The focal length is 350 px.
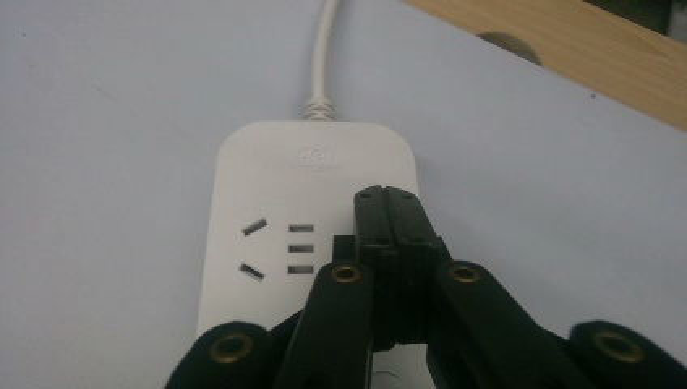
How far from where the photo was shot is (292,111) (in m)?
0.164

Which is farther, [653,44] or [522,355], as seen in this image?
[653,44]

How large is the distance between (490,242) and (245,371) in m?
0.127

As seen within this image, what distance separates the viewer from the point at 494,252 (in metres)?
0.150

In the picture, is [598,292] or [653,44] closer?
[598,292]

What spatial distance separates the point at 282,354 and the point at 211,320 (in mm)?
47

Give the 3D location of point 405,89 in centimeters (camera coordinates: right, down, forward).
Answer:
(3.2, -5.3, 17.6)

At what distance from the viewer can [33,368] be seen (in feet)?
0.384

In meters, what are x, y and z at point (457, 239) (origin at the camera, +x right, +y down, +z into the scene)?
(0.049, 0.019, 0.150)

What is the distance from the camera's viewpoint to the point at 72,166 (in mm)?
145

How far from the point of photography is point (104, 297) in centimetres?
12.7

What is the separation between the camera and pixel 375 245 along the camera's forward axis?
0.075 metres

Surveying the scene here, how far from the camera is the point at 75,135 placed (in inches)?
5.92

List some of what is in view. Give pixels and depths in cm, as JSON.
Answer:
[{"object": "power strip", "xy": [268, 187], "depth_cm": 11.6}]

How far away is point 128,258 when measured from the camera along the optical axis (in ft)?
0.436

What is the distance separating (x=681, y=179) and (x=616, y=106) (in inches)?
1.85

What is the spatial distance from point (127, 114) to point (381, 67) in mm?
122
